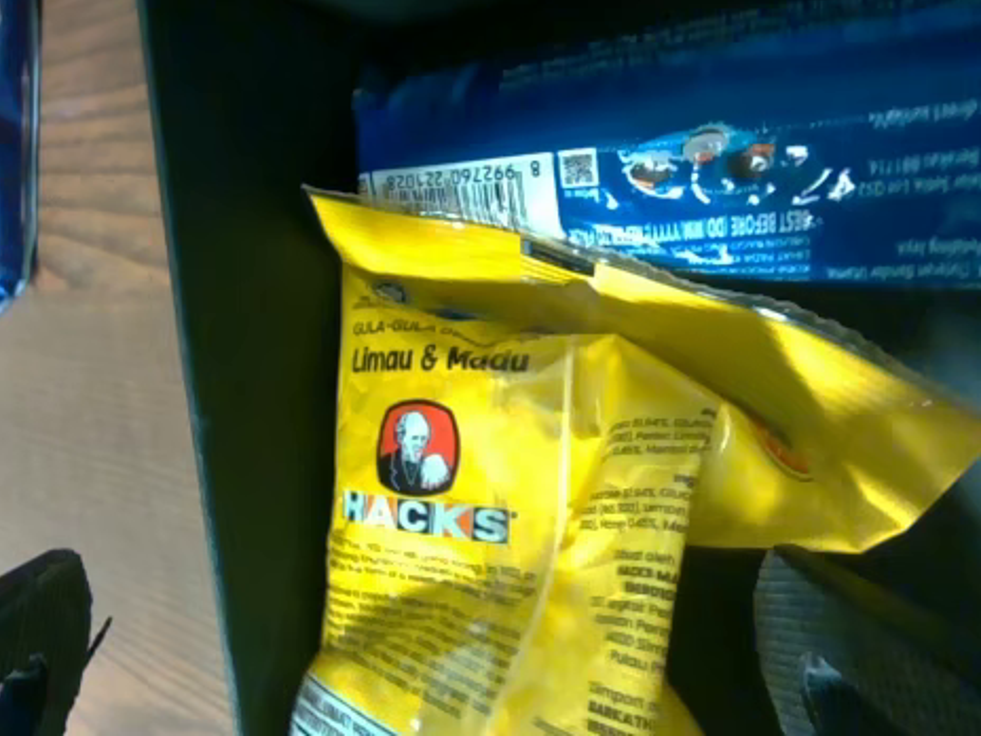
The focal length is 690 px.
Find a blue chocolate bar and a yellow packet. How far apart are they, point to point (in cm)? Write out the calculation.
Blue chocolate bar: at (838, 136), depth: about 9.3 cm
Yellow packet: at (557, 451), depth: about 10.9 cm
Offset across the image: about 5.7 cm
Depth offset = 10.9 - 9.3 = 1.6 cm
Total distance = sqrt(offset across the image^2 + depth offset^2) = sqrt(5.7^2 + 1.6^2) = 5.9 cm
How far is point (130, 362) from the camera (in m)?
0.27
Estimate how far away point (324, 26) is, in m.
0.14
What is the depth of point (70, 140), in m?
0.26
